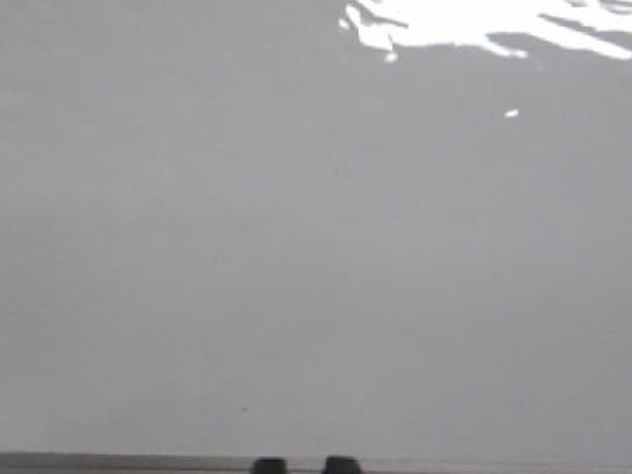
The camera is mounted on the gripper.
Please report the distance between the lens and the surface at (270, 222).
185 mm

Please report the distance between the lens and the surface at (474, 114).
189 mm

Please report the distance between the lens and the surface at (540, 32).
193 mm

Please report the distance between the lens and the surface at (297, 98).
189 mm

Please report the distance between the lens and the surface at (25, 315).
181 mm

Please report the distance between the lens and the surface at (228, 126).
188 mm

